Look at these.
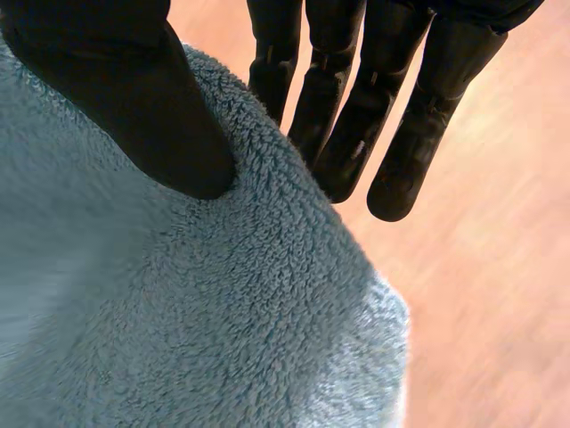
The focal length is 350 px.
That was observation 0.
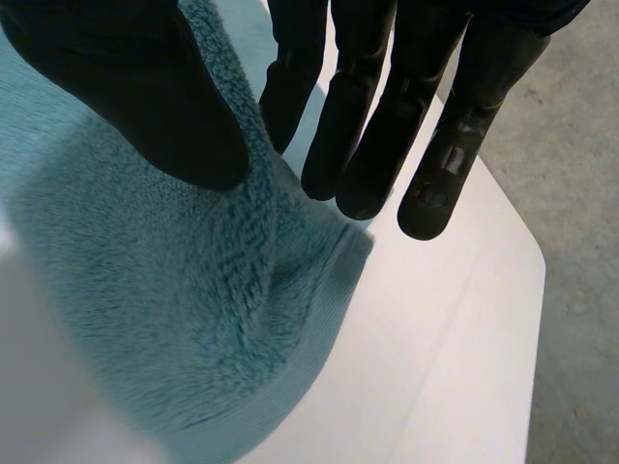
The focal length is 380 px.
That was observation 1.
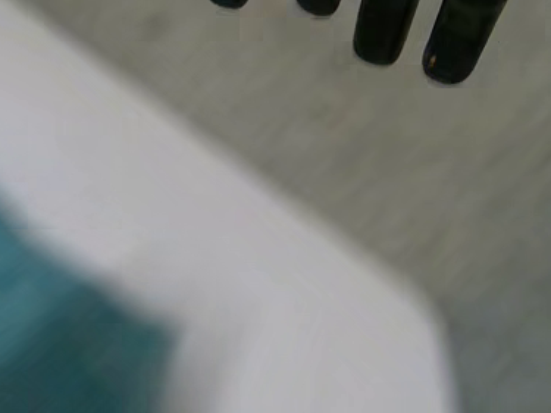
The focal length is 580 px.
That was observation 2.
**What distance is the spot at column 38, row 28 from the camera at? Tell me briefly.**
Close to 61.4 centimetres.

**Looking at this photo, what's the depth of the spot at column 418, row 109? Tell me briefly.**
Depth: 61.3 centimetres.

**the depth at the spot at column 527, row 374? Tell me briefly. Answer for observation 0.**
Roughly 49.6 centimetres from the viewpoint.

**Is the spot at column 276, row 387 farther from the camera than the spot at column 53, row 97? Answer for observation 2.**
No

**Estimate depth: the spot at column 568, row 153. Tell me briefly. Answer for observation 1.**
The camera is 55.4 centimetres from the spot at column 568, row 153.

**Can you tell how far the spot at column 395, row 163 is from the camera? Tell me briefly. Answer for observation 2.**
Looks like 63.6 centimetres.

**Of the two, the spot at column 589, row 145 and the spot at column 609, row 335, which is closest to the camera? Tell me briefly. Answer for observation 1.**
The spot at column 589, row 145 is the nearer one.

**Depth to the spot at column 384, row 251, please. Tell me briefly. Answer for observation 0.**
The depth is 57.2 centimetres.

